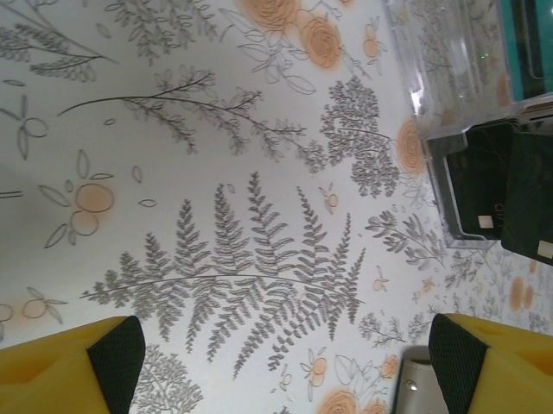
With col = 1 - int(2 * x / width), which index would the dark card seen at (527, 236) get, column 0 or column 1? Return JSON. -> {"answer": "column 0"}
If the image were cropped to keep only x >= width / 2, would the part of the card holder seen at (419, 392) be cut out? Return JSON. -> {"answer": "no"}
